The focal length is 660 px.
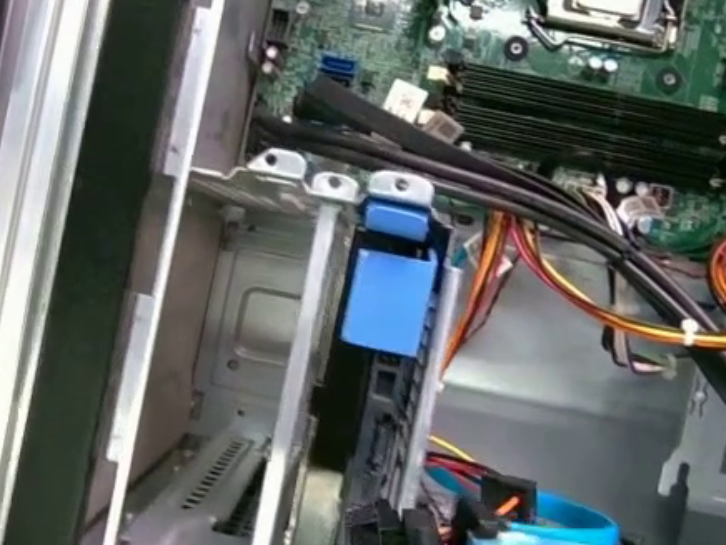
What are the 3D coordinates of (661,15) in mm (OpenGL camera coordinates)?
(143, 123, -316)

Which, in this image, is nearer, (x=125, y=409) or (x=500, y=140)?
(x=125, y=409)

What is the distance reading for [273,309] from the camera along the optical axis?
0.336 m

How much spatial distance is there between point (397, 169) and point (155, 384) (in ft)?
0.411

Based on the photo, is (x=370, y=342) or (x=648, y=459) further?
(x=648, y=459)

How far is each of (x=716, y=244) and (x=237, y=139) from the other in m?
0.226

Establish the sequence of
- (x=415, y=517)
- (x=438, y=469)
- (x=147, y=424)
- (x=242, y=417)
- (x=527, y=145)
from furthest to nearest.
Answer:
1. (x=242, y=417)
2. (x=527, y=145)
3. (x=147, y=424)
4. (x=438, y=469)
5. (x=415, y=517)

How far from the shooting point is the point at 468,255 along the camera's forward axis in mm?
274

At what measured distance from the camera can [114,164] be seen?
0.164 meters

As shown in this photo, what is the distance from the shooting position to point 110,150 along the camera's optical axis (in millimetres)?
164

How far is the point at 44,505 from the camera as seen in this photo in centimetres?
16.4

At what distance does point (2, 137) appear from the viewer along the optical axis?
1.118 ft

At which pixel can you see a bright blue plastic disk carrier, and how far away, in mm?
[388, 300], 179 mm

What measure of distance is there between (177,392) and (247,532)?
91 mm

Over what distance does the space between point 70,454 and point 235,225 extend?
0.184 m

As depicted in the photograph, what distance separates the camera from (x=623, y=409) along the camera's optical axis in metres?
0.336

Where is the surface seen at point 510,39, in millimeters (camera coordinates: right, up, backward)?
(71, 113, -318)

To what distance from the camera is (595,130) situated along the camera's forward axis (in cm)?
31.4
